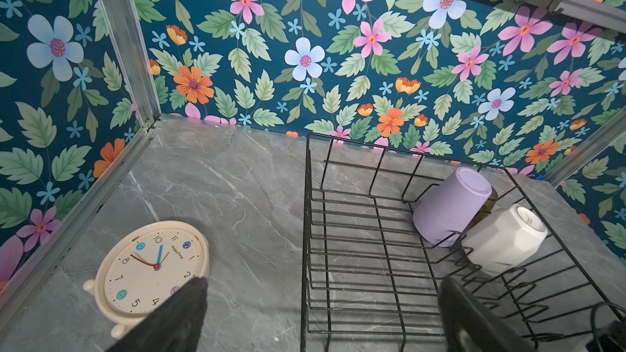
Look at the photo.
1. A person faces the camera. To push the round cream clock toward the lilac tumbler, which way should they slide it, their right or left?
left
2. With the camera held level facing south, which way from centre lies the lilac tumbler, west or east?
west
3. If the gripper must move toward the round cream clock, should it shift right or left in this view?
left
